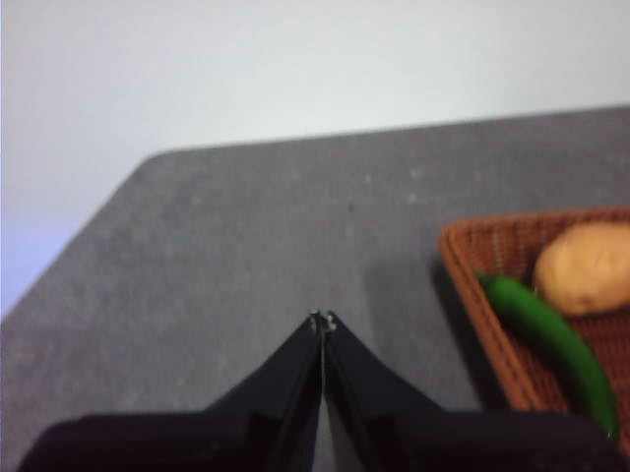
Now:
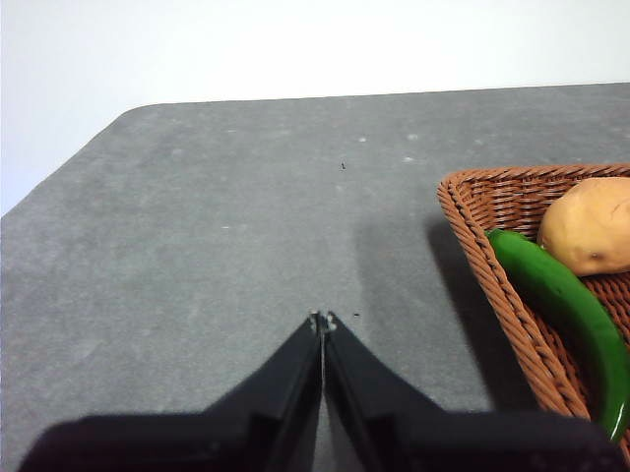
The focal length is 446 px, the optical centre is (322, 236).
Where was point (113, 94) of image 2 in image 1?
[133, 144]
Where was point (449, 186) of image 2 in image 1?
[448, 236]
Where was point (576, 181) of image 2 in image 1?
[564, 228]
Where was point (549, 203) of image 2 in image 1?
[541, 250]
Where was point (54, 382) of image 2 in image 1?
hidden
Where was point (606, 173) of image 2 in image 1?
[593, 217]
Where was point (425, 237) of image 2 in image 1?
[430, 279]
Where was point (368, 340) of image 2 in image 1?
hidden
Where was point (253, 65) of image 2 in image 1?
[262, 110]
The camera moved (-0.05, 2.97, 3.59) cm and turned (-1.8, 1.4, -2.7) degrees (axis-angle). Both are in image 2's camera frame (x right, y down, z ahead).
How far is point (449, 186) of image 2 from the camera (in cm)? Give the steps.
In image 1: (448, 236)
Lens distortion: small
Corrected for the turn = (448, 236) rotated by (1.8, -1.4, 2.7) degrees = (437, 228)
Parallax in y = 228 - 186 = 42 px
Pixels from centre = 228 - 236 = -8 px
Depth = (focal length * move down - pixels from centre * move ahead) / parallax = (446 * 2.97 - (-8) * 3.59) / 42 = (1324.62 - (-28.72)) / 42 = 1353.34 / 42 = 32.2 cm
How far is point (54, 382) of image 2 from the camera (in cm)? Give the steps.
In image 1: hidden, so can't triangulate
Estimated depth: about 27.3 cm
